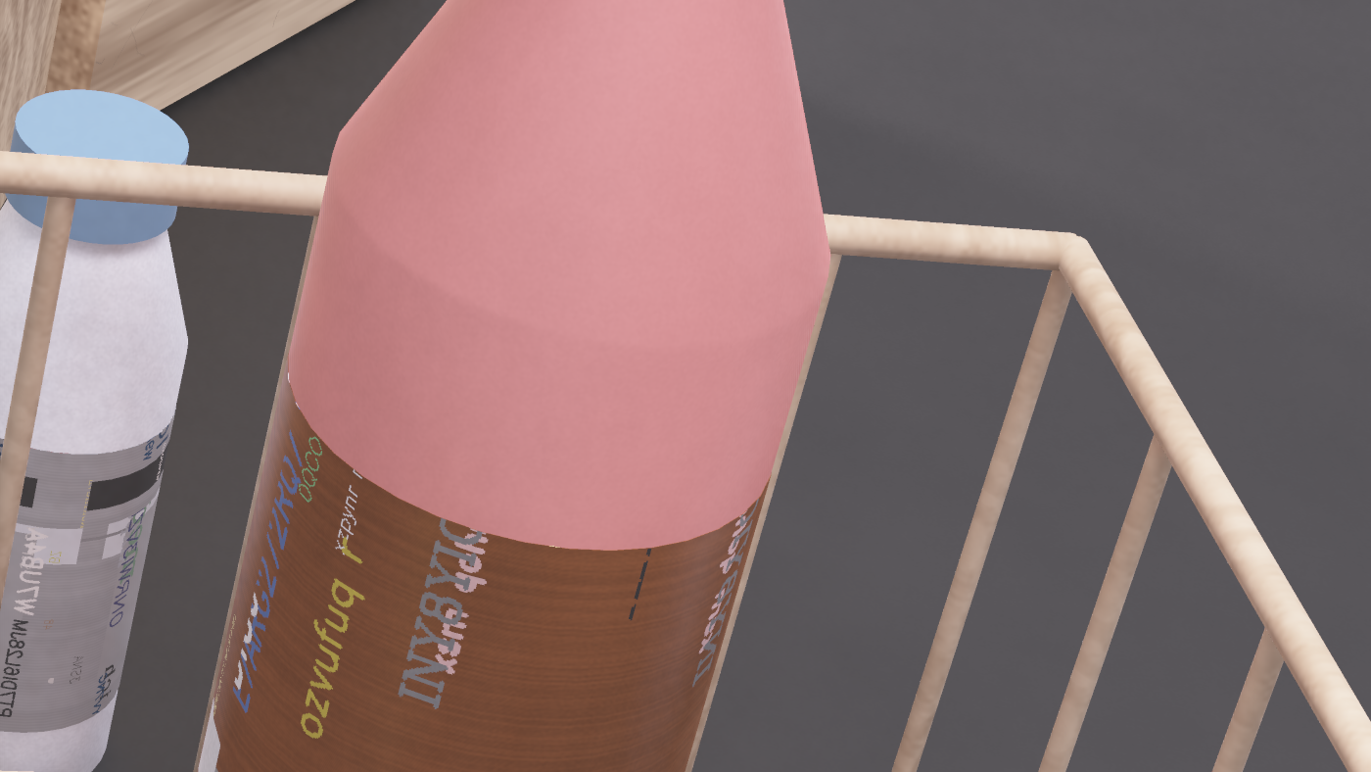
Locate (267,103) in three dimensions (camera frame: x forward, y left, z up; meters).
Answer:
(1.046, 0.099, 0.067)

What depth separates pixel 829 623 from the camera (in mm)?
914

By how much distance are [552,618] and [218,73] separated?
16.57 inches

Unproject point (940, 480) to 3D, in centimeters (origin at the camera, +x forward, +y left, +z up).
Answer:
(97.2, -5.6, -2.1)

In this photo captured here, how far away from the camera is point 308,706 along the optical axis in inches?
26.24

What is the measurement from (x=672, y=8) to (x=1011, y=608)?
342 millimetres

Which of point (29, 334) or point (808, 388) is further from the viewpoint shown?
point (808, 388)

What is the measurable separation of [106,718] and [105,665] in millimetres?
16

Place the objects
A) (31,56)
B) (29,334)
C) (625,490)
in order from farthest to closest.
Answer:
(31,56) → (29,334) → (625,490)

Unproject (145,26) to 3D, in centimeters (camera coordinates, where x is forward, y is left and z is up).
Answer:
(100.0, 12.3, 8.2)

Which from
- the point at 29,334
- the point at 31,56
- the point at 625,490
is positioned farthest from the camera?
the point at 31,56

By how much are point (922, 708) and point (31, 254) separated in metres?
0.19

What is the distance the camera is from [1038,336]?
30.89 inches

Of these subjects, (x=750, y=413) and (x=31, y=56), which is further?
(x=31, y=56)

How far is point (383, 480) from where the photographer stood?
0.64 m

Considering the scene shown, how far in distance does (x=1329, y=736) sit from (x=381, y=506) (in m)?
0.15

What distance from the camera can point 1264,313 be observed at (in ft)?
3.52

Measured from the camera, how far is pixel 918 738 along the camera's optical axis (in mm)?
831

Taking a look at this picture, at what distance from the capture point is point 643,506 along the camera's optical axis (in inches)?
25.24

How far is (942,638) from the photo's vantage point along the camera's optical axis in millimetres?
819

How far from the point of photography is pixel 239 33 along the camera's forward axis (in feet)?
3.43

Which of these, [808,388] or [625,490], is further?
[808,388]

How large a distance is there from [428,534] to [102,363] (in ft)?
0.44
